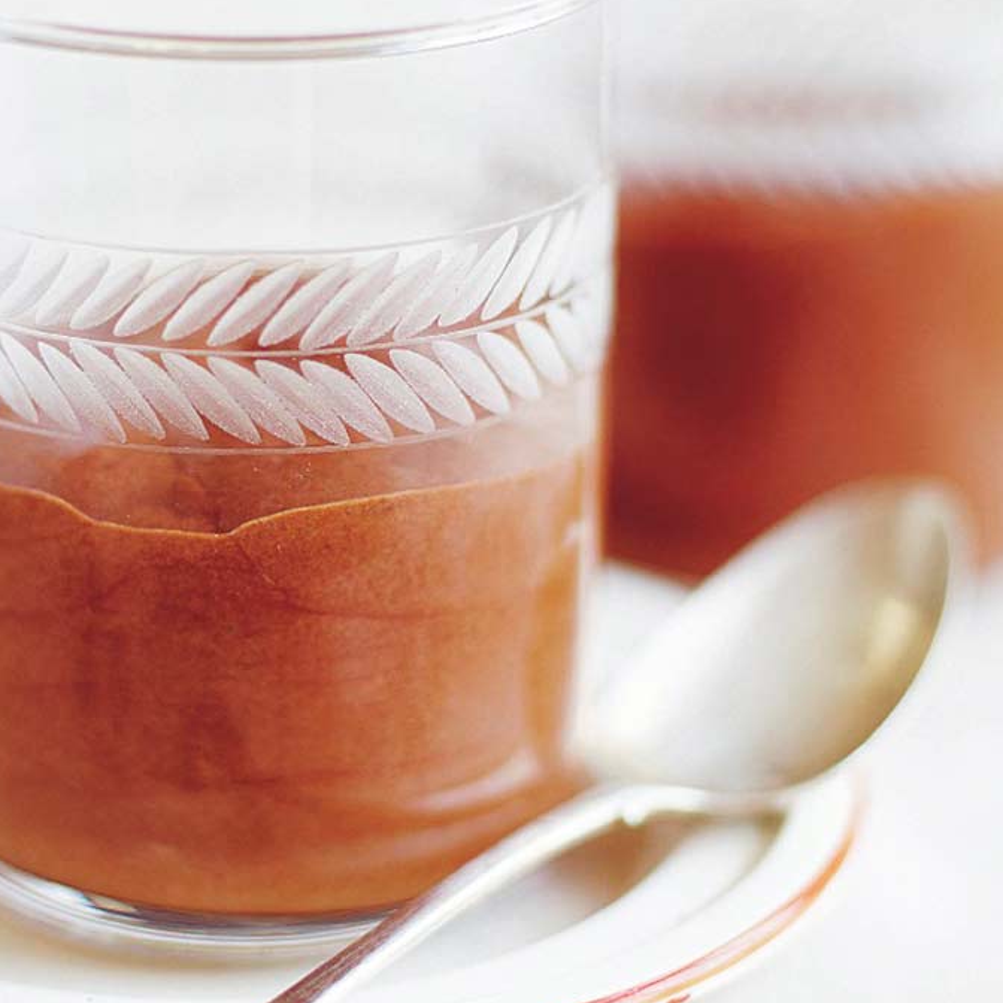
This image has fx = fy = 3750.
depth of the silver spoon at x=648, y=745: 0.374 metres.
the glass rim at x=229, y=47 distance to camera: 0.328 metres.
shallower of the spoon bowl at x=788, y=650 and the glass tumbler at x=242, y=378: The glass tumbler.
